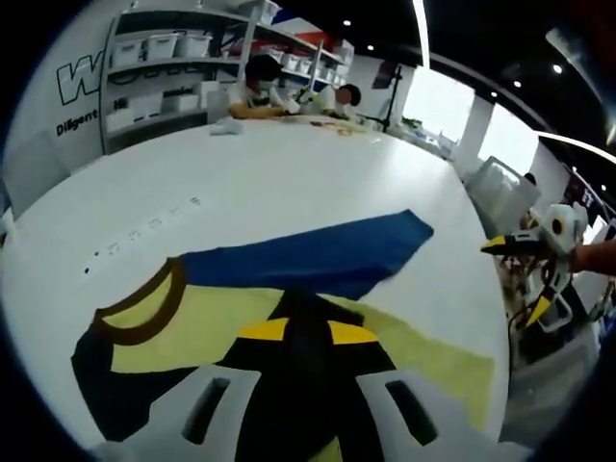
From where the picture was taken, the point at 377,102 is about 428.0 cm away.
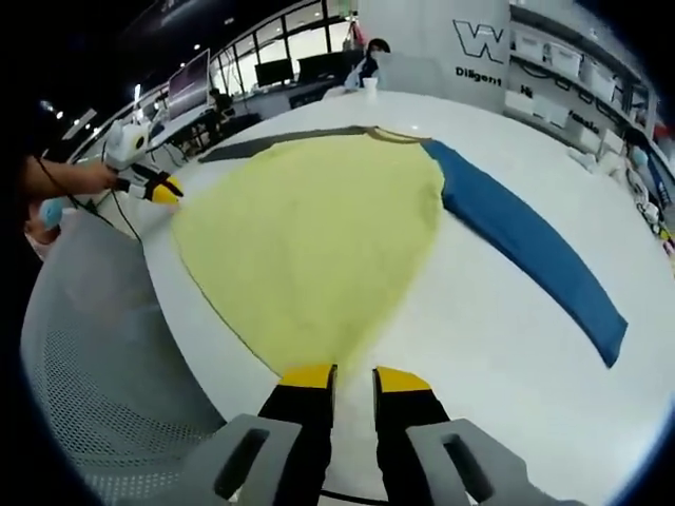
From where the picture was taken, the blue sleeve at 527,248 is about 18.7 cm away.
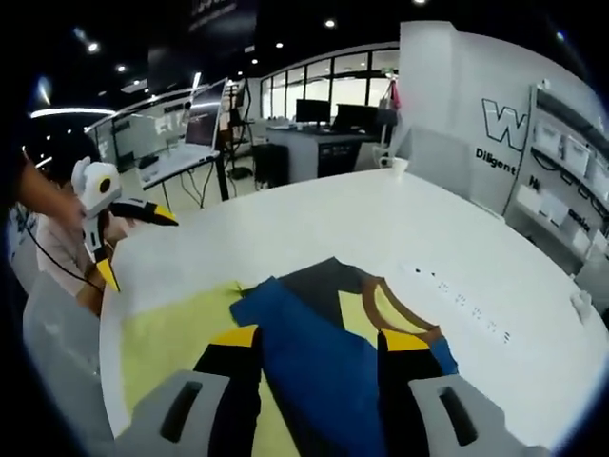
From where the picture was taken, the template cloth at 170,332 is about 20.9 cm away.
